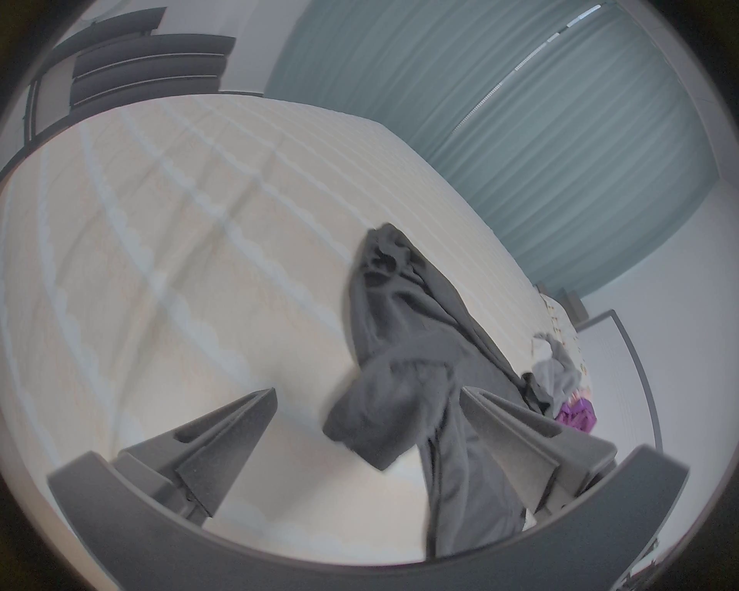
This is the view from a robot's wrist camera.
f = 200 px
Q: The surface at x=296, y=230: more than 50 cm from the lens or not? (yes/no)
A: no
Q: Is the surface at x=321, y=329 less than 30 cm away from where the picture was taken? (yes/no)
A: yes
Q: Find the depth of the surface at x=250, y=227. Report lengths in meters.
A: around 0.162 m
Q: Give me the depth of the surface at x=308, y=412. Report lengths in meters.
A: around 0.121 m
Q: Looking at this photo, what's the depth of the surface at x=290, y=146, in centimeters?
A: around 27.1 cm
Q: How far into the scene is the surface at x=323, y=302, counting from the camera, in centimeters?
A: around 17.0 cm
